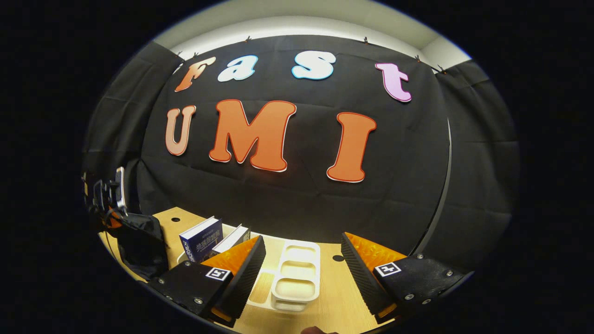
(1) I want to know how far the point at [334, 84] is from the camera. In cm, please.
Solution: 52 centimetres
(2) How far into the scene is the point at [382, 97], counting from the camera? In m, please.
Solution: 0.50 metres
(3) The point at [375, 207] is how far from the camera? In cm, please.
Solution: 58 centimetres
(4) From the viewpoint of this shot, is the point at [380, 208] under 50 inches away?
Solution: yes
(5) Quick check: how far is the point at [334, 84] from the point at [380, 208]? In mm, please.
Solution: 644 millimetres
